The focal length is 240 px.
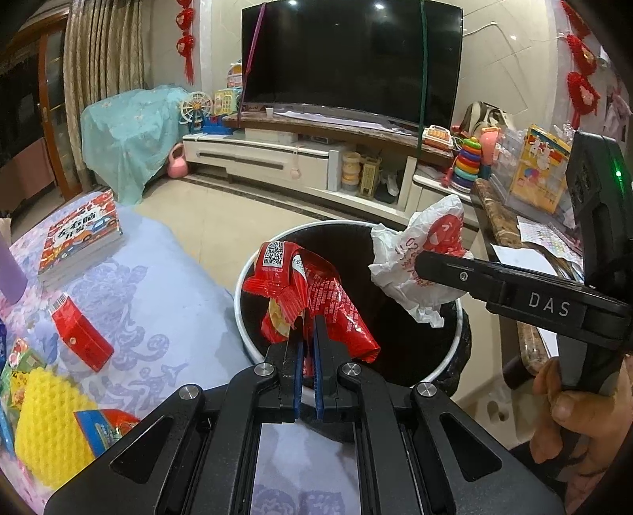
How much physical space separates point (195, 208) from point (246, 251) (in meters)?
0.550

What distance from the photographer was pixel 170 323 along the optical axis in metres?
0.190

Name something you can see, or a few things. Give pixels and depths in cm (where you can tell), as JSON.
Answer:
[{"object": "small red box", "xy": [79, 337]}, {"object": "white-rimmed trash bin", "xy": [241, 285]}, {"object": "lilac cloth", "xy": [158, 300], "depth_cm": 21.0}, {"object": "bag", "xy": [411, 253], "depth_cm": 15.1}, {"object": "book", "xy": [79, 237]}, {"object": "crumpled red snack wrapper", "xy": [316, 285], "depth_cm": 12.9}]

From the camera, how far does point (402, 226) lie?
1.115 meters

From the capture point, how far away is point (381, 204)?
44.97 inches

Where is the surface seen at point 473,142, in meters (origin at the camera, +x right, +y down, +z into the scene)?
(0.691, -0.481, 0.733)

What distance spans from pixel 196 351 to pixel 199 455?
0.139m

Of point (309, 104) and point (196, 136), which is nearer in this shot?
point (309, 104)

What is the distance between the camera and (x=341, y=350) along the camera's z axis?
0.089 meters

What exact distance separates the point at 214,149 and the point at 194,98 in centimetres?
49.4

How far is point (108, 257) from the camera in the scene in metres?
0.260

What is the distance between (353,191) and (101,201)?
110.0 centimetres

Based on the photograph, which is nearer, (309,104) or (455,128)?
(455,128)

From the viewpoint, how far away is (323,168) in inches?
45.27

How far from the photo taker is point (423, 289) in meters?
0.151

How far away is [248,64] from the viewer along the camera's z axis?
1.019 metres

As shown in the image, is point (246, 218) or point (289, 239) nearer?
point (289, 239)

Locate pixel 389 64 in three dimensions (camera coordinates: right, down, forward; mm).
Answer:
(389, -896, 800)
